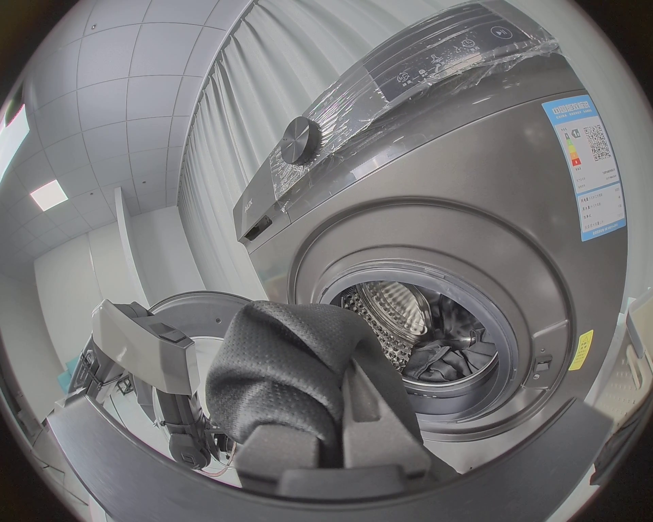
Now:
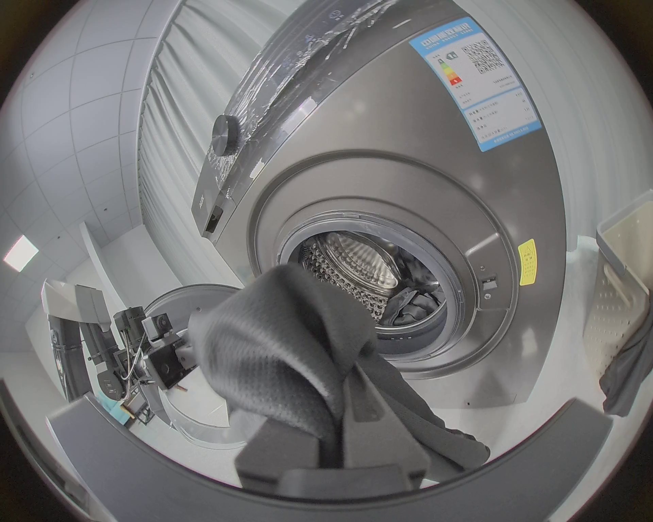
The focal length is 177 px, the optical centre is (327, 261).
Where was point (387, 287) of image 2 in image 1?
[414, 333]
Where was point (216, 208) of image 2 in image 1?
[265, 217]
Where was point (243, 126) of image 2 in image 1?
[327, 136]
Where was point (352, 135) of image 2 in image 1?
[464, 186]
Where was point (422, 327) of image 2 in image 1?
[452, 390]
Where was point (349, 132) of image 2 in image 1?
[461, 181]
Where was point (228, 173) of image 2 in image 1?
[293, 185]
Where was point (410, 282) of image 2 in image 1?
[440, 333]
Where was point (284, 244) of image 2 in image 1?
[337, 279]
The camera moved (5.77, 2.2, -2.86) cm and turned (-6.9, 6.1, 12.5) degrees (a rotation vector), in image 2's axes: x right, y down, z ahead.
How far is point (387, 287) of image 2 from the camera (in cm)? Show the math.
Same point in image 1: (414, 333)
Lens distortion: too large to triangulate
Depth by eye ~ 60.2 cm
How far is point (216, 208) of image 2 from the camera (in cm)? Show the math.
Same point in image 1: (265, 217)
Lens distortion: too large to triangulate
Depth by eye ~ 29.9 cm
